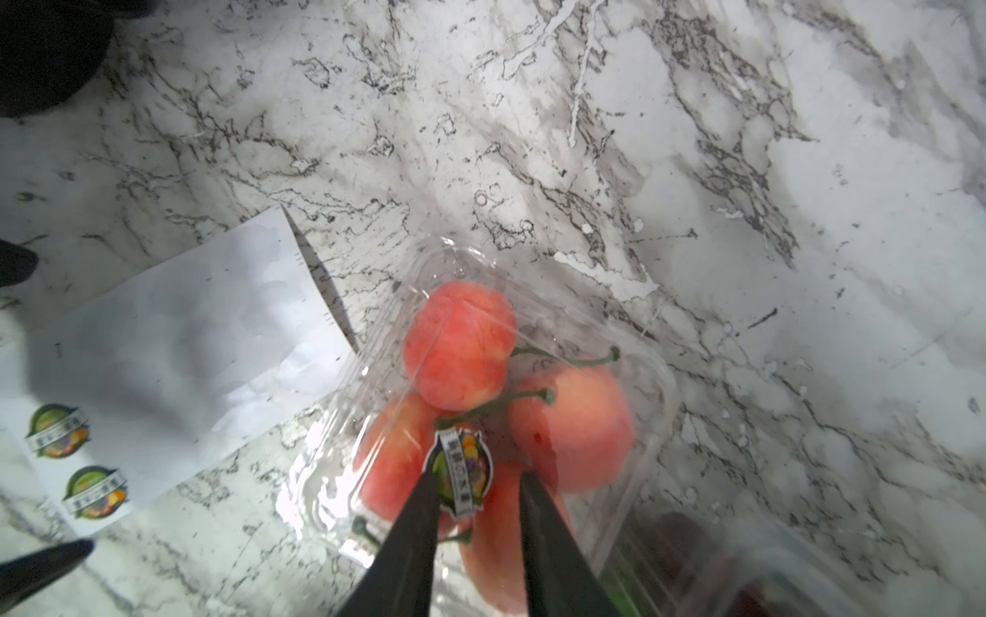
[request] What advance is still needed to bring the fingertips level with the thin white sticker sheet located at <176, 367>?
[reply] 49 mm
[request] I need to line up with the thin white sticker sheet located at <176, 367>. How far sideways?
[reply] left by 123 mm
[request] After a 60 mm push forward along its pointing axis, is the end effector still shy of the red fruit box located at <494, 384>? Write 1 for yes and 0 for no.
[reply] 0
[request] How far must the arm move sideways so the gripper is aligned with the red fruit box?
[reply] right by 4 mm
